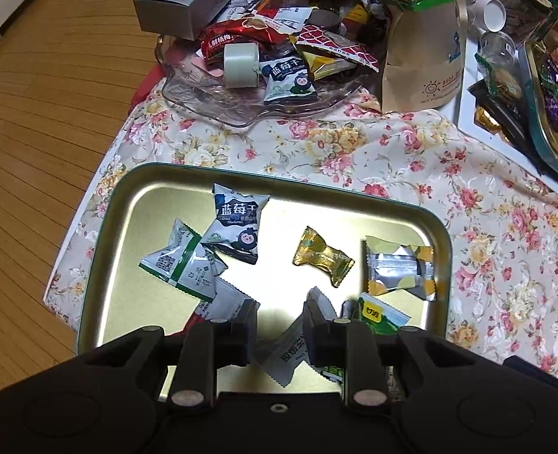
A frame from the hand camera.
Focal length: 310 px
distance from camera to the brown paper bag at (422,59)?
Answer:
around 24.2 centimeters
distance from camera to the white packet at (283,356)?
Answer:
around 22.2 centimeters
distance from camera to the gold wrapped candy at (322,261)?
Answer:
around 25.2 centimeters
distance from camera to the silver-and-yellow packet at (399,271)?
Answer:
around 24.2 centimeters
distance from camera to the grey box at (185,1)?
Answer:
around 23.7 centimeters
